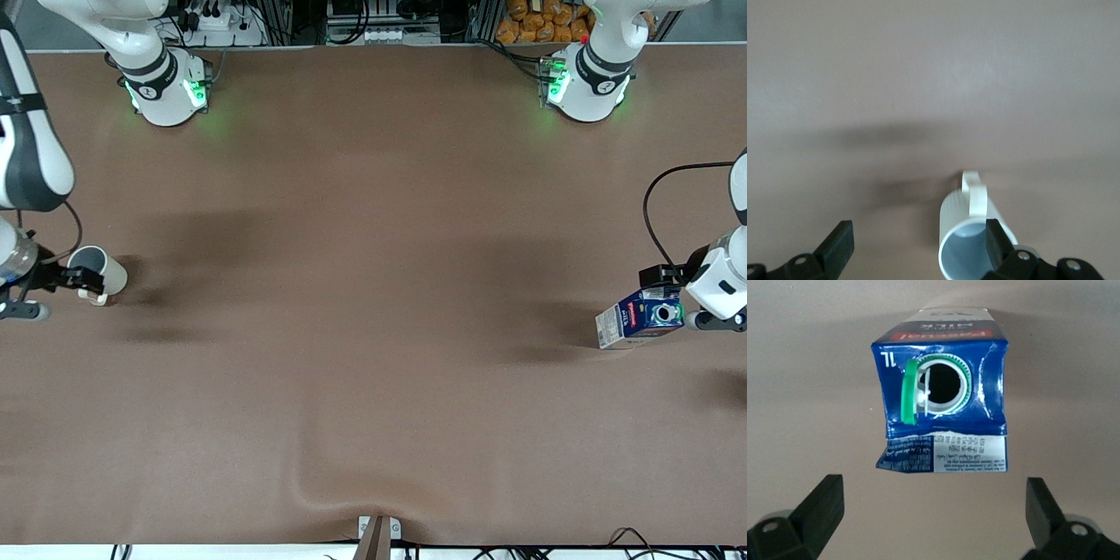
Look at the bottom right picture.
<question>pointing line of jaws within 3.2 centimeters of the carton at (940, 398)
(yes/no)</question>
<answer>no</answer>
